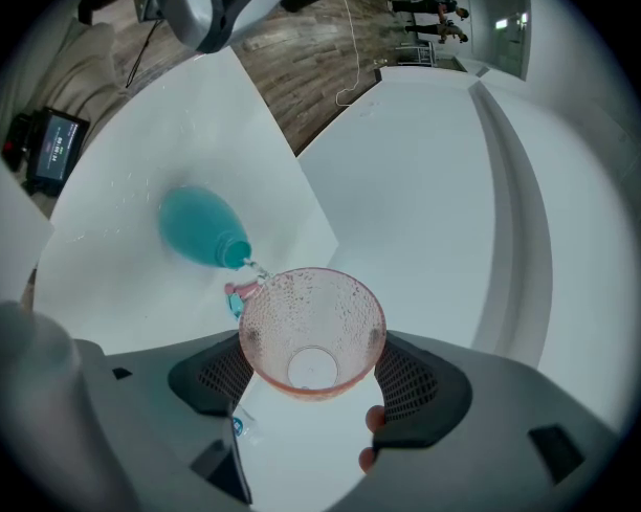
Input: Quick one: depth of the spot at (242, 164) (millimeters)? No need to be exact. Number only.
Output: 205
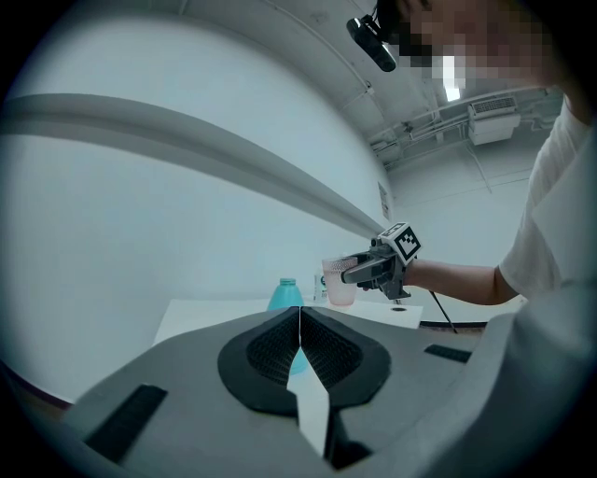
Input: Quick one: depth of the teal bottle near (284, 294) (millimeters)? No need to be exact. Number only.
Output: 202
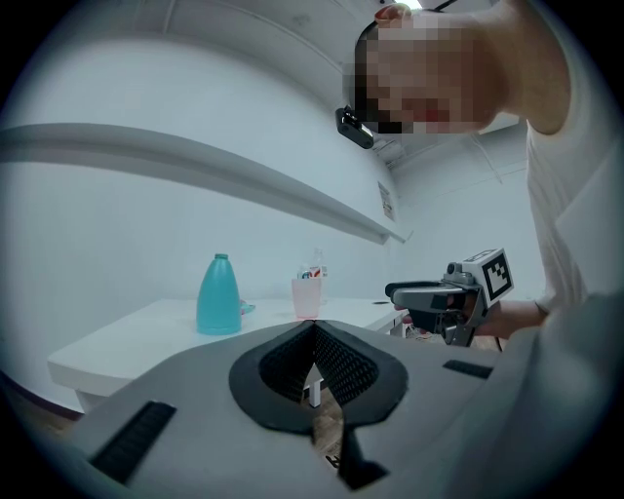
Input: Quick one: depth of the translucent pink cup near (306, 296) (millimeters)? No need to be exact. Number only.
Output: 354
